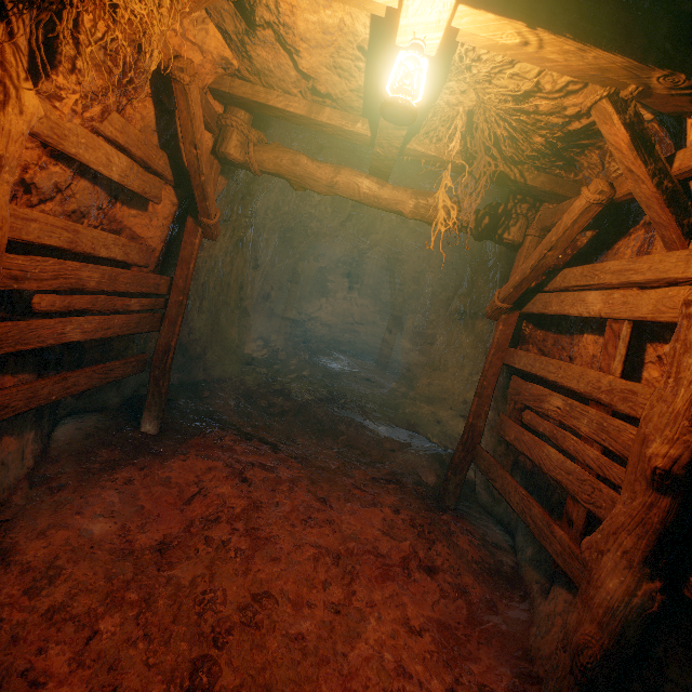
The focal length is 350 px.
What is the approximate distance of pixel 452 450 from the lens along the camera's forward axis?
6.74 meters

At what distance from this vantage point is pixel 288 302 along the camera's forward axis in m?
13.3

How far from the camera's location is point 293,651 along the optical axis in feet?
7.68

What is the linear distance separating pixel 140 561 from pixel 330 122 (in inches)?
177

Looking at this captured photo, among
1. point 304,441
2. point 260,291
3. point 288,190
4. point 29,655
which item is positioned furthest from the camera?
point 260,291

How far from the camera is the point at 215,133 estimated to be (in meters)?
4.12

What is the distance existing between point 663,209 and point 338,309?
1594 centimetres

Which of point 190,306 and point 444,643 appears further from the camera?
point 190,306

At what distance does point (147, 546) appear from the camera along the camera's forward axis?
114 inches

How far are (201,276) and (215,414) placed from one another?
254cm

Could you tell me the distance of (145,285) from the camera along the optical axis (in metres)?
4.00

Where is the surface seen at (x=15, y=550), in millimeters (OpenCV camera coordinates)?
(-2331, 1446, 2441)

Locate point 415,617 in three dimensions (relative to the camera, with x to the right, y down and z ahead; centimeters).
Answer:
(58, 226, 288)

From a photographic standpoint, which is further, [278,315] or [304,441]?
[278,315]

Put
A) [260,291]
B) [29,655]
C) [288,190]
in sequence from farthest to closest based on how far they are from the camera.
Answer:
[260,291] > [288,190] > [29,655]

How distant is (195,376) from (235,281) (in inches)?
89.2

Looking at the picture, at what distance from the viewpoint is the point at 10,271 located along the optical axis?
237 centimetres

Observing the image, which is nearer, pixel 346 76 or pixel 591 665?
pixel 591 665

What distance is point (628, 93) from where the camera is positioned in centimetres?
234

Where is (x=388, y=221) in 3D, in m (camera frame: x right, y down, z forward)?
(1.00, -2.93, 8.11)

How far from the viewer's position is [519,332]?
15.3 ft

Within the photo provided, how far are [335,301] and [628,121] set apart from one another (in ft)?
52.4

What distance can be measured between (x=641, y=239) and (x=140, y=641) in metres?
4.88
